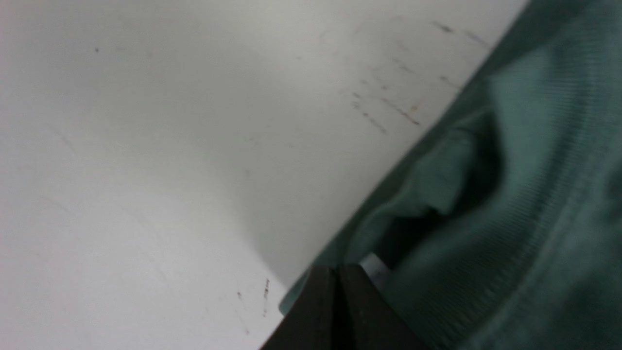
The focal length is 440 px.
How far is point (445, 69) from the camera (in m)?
0.15
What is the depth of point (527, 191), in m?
0.13
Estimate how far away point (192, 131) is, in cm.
19.6
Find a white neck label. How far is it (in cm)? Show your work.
Pixel: (377, 265)
Edge pixels: (365, 256), (385, 281)
Span in pixels = sqrt((385 - 365)^2 + (281 - 256)^2) = 32 px
True span: about 1.1 cm
Depth = focal length * true span / span in pixels = 440 * 1.1 / 32 = 15.1 cm
